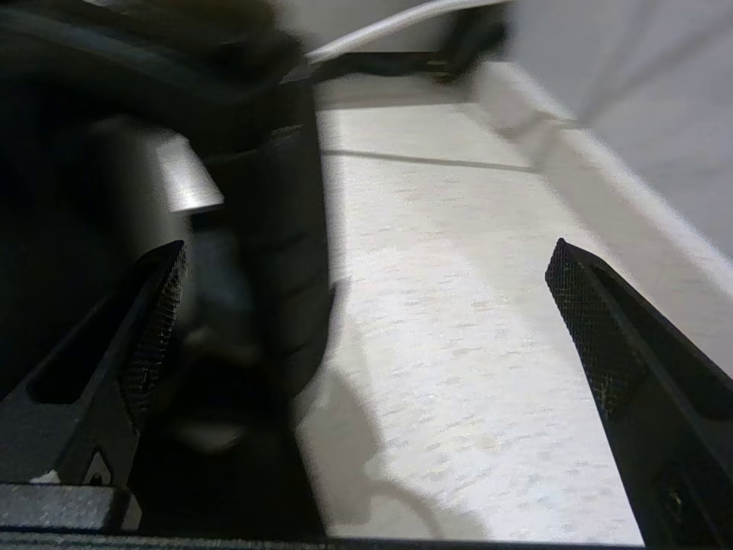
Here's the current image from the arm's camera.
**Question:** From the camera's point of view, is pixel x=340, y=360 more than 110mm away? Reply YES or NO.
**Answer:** YES

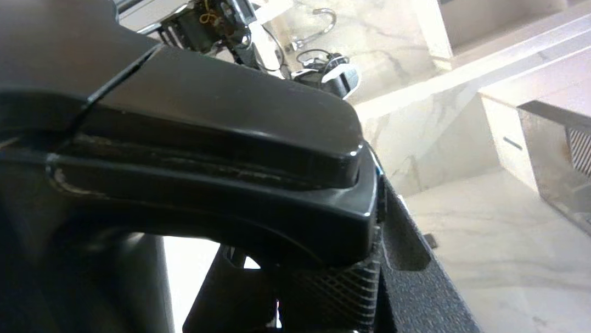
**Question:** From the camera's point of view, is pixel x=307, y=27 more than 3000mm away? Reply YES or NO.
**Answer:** NO

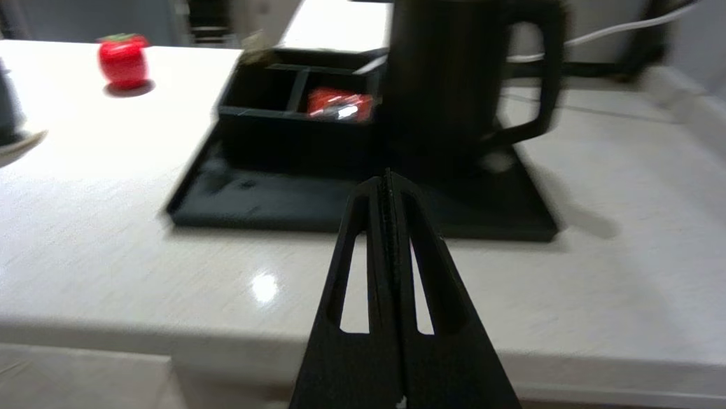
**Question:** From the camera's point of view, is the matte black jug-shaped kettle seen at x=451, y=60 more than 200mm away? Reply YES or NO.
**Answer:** YES

